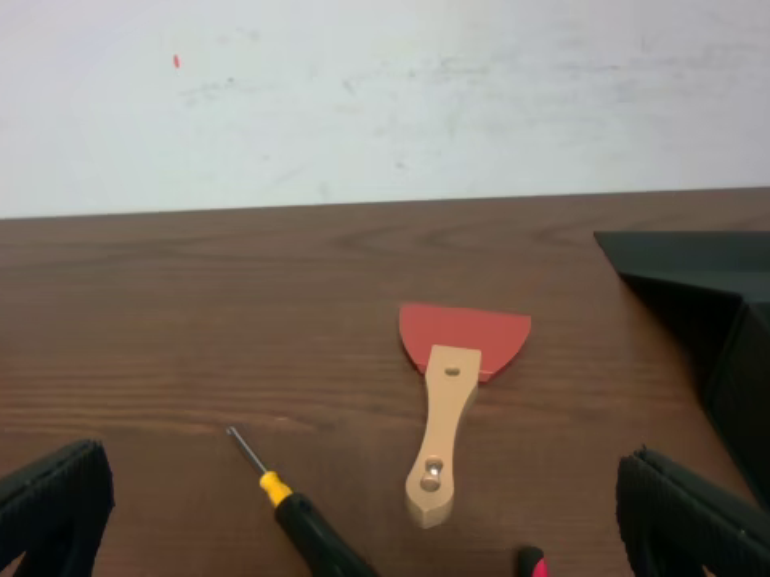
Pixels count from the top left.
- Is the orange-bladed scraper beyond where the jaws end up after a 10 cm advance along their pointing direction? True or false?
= true
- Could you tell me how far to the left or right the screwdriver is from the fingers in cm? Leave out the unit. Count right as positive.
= -1.8
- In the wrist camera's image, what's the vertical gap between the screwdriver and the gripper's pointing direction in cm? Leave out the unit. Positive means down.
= 14.1
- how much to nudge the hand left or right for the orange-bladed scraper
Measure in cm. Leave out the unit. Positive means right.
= 6.6
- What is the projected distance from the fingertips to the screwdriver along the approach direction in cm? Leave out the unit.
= 9.0
